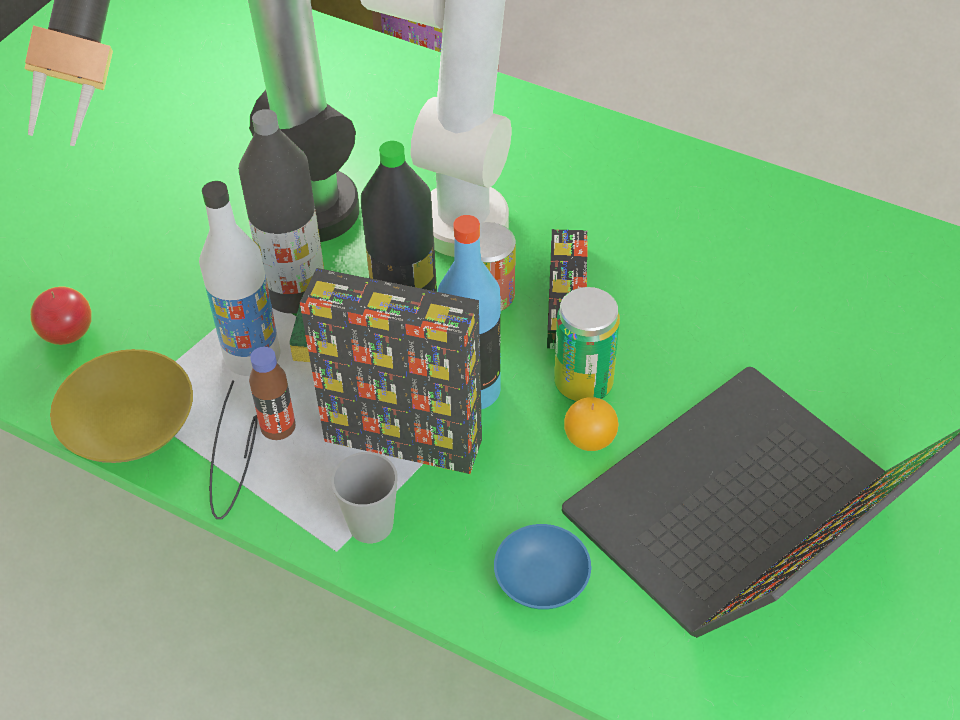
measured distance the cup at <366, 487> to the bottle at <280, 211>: 0.37 m
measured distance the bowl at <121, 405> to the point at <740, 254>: 0.88 m
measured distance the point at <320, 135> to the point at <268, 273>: 0.20 m
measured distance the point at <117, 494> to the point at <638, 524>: 1.35 m
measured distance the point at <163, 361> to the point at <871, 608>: 0.93 m
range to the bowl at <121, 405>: 1.74 m
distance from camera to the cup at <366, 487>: 1.61 m
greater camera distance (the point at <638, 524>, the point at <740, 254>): The point at <740, 254>
